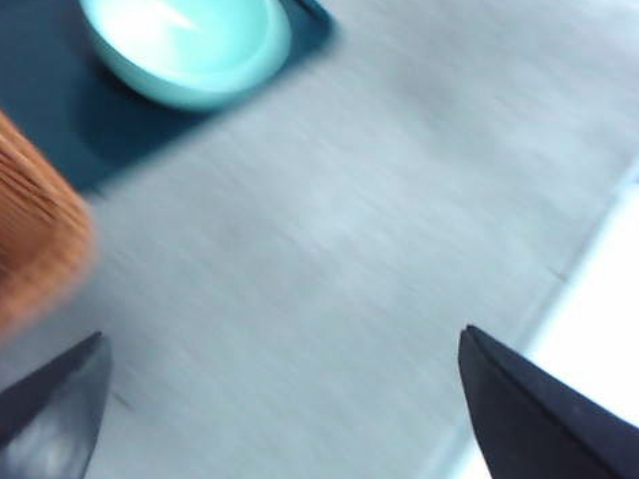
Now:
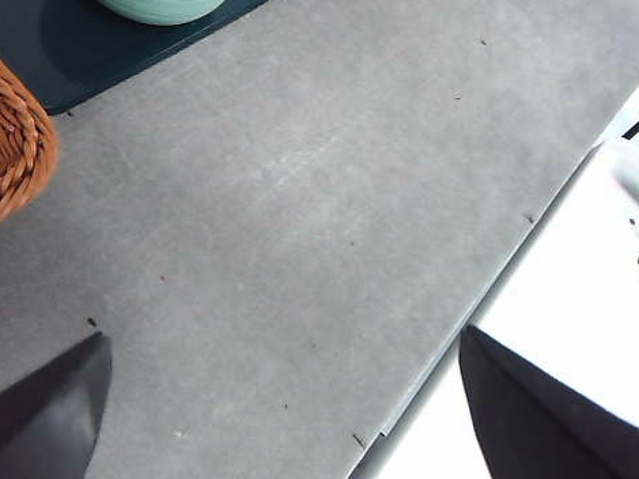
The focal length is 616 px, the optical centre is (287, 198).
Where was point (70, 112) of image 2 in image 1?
[102, 193]
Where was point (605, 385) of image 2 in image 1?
out of view
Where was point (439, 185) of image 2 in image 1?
[465, 246]
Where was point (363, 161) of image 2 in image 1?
[387, 226]
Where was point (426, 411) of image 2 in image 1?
out of view
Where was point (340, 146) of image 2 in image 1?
[364, 212]
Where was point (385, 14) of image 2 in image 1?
[403, 80]
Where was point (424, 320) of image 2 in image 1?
[456, 386]
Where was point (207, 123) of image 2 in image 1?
[234, 196]
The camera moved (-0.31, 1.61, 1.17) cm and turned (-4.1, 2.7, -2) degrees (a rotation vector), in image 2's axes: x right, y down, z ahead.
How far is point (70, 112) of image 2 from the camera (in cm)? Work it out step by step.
Same point in image 1: (102, 193)
Lens distortion: small
With the camera's turn undone = (102, 193) rotated by (4.1, -2.7, 2) degrees = (70, 141)
Parallax in y = 141 - 112 = 29 px
Pixels from centre = 141 - 198 = -57 px
Depth = (focal length × move down - pixels from centre × move ahead) / parallax = (616 × 1.61 - (-57) × 1.17) / 29 = (991.76 - (-66.69)) / 29 = 1058.45 / 29 = 36.5 cm
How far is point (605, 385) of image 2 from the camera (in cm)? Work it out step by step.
Same point in image 1: out of view, so can't triangulate
Depth ≈ 42.8 cm
